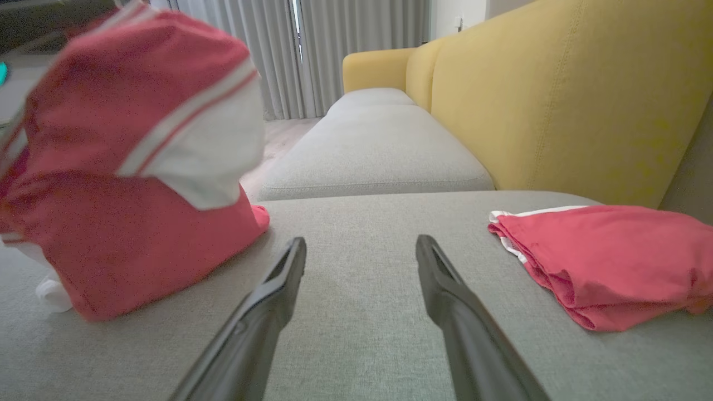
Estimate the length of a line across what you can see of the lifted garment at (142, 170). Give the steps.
Actual span ≈ 19.0 cm
Edges: (63, 49), (209, 272)
Span in pixels = √((209 - 63)² + (272 - 49)²) = 267 px
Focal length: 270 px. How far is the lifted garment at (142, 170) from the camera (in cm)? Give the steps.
Depth = focal length · actual span / span in pixels = 270 · 19.0 / 267 = 19.2 cm
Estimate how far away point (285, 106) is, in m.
3.580
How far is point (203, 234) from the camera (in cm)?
25.0
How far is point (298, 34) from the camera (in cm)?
318.8
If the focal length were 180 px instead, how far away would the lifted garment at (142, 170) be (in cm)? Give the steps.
Depth = focal length · actual span / span in pixels = 180 · 19.0 / 267 = 12.8 cm
